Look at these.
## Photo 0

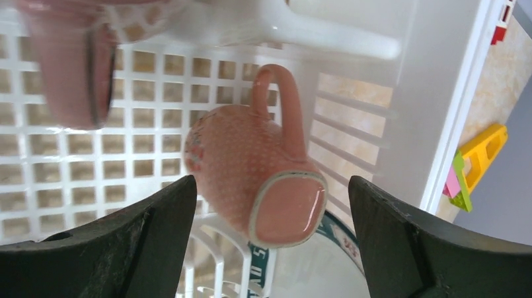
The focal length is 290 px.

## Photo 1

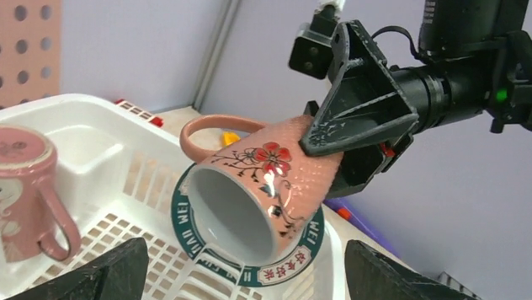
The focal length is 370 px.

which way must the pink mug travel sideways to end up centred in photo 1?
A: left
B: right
B: right
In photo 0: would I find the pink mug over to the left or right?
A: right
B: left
B: left
